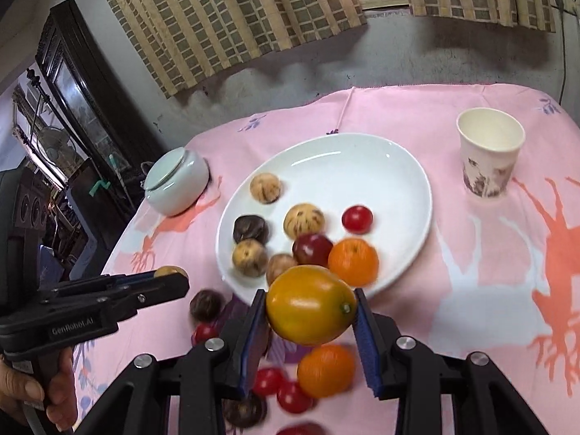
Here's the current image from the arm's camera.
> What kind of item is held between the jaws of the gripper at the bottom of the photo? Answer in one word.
Fruit
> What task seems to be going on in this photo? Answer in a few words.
Moving produce between table and plate
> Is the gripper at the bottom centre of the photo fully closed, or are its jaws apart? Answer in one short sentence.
Its jaws are apart, closed around an item between them.
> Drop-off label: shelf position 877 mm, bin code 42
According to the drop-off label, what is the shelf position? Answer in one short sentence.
The shelf position is 877 mm.
> The yellow-orange fruit at pixel (311, 309): how wide in inches? Digits only.
1.5
